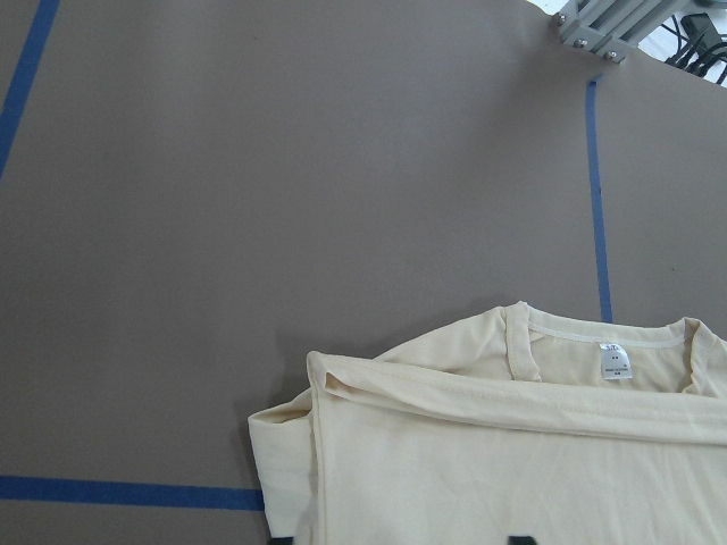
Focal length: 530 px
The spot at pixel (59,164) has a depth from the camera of 28.7 cm.
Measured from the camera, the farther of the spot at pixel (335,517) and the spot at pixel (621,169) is the spot at pixel (621,169).
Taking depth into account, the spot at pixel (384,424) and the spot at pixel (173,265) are 14.9 cm apart.
